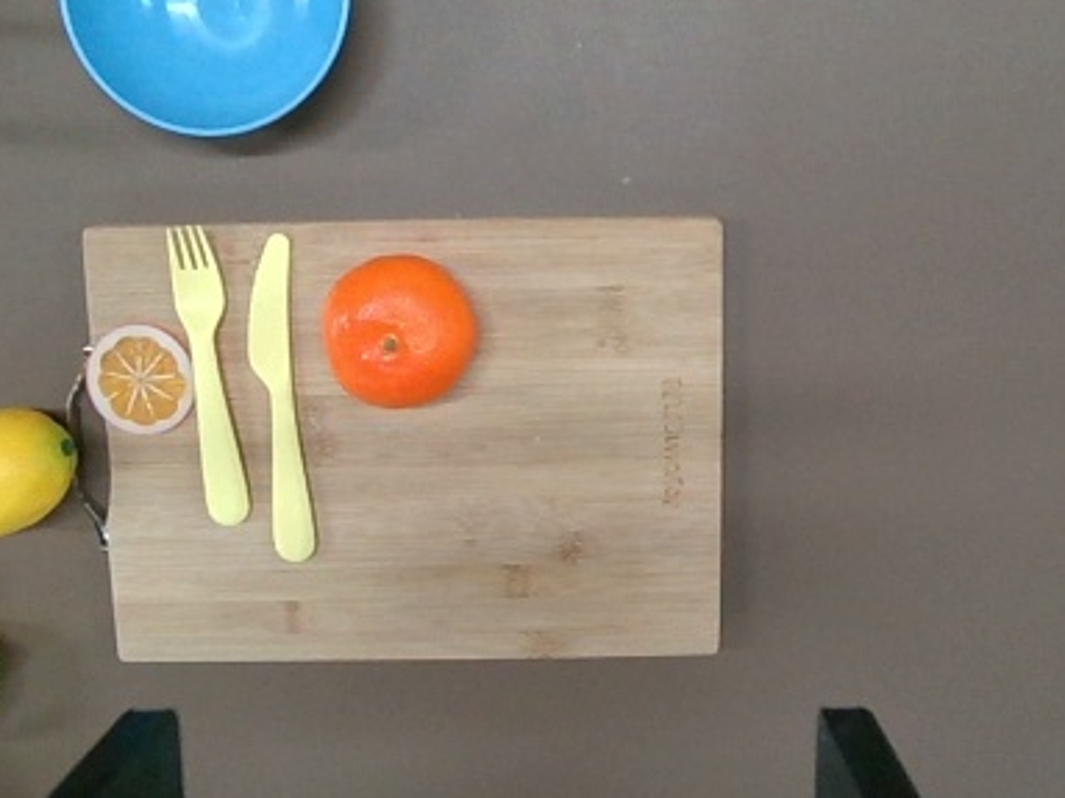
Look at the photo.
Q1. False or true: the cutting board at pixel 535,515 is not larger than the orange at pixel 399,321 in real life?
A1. false

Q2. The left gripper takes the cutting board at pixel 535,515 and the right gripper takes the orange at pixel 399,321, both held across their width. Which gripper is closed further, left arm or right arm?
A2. right arm

